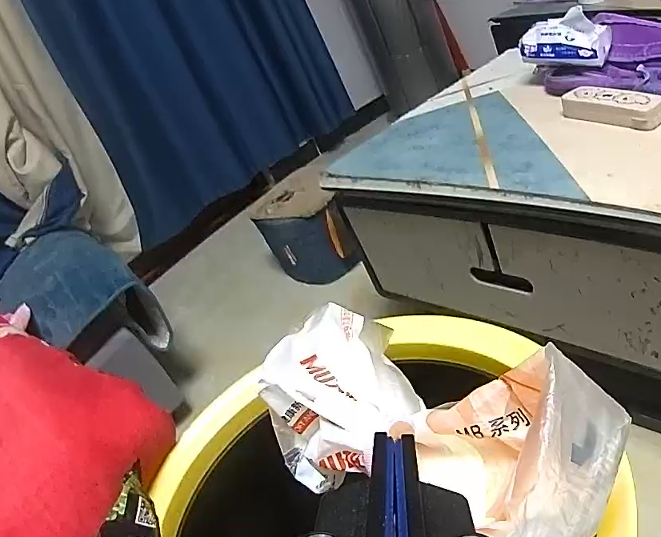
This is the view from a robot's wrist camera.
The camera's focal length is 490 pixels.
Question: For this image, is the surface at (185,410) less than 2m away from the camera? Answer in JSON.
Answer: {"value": true}

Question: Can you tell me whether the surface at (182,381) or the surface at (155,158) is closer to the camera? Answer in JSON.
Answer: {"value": "surface at (182,381)"}

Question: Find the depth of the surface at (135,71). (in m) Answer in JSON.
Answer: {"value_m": 1.69}

